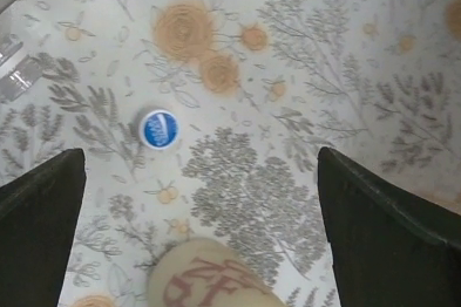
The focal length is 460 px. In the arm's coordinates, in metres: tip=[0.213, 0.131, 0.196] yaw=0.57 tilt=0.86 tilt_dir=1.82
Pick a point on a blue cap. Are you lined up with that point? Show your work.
Blue cap: at (158, 129)
Spot straight below the gripper: (115, 110)
Error right in the image ~ 0.028 m
Error up in the image ~ -0.013 m
Image right, in the arm's axes = (cos(yaw), sin(yaw)) = (cos(0.57), sin(0.57)) = (0.842, 0.540)
Image up, in the arm's axes = (-sin(yaw), cos(yaw)) = (-0.540, 0.842)
Move = error right * image right + error up * image up = 0.028 * (0.842, 0.540) + (-0.013) * (-0.540, 0.842) = (0.031, 0.004) m
New position = tip + move = (0.213, 0.131) + (0.031, 0.004) = (0.244, 0.135) m
Length of the move = sqrt(0.031**2 + 0.004**2) = 0.031 m
Lined up (within 0.02 m)? 0.031 >= 0.02, so no
